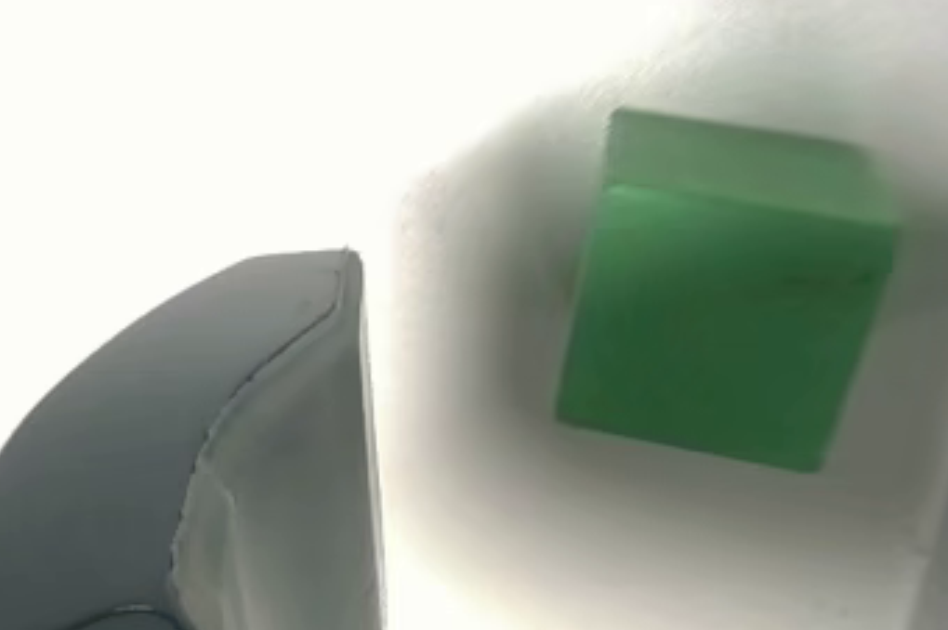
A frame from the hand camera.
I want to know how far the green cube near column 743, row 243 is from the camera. I'd estimate 14.8 cm.
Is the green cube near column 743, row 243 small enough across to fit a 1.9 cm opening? No
